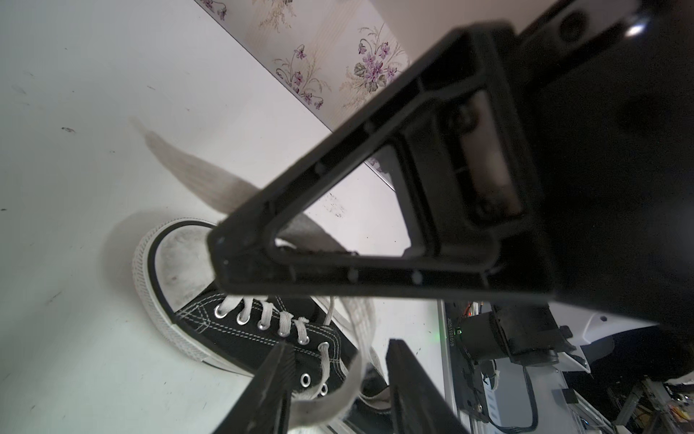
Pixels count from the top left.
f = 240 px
How should the TCP move, along its own three axes, to reach the crossed lacing near (319, 387), in cm? Round it.
2 left / 11 down / 5 forward
From the tips of the fingers, how far is it to the shoe, in cm? Round it. Leave out the unit.
11
